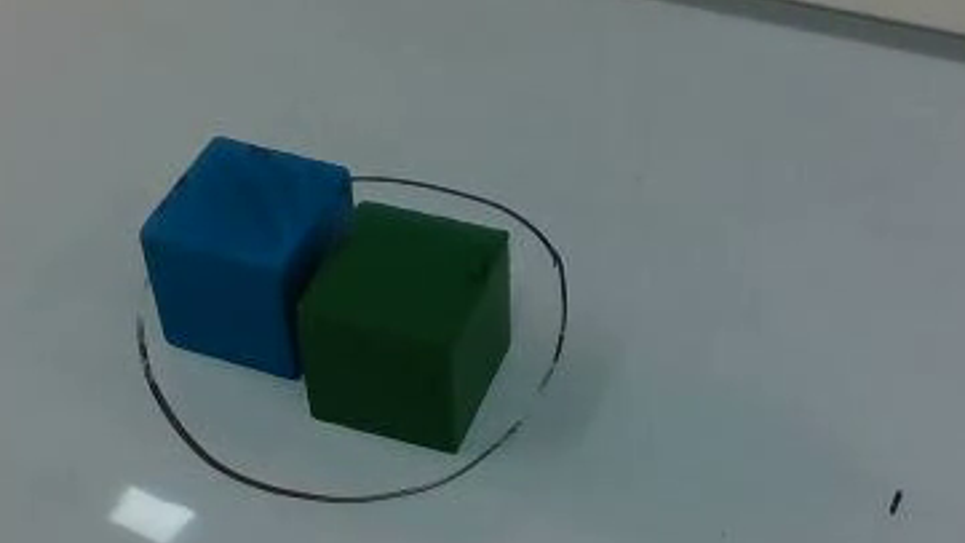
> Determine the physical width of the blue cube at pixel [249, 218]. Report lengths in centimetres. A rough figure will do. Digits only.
5
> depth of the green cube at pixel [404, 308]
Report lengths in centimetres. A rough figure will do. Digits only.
47
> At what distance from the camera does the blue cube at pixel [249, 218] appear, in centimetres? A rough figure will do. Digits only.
50
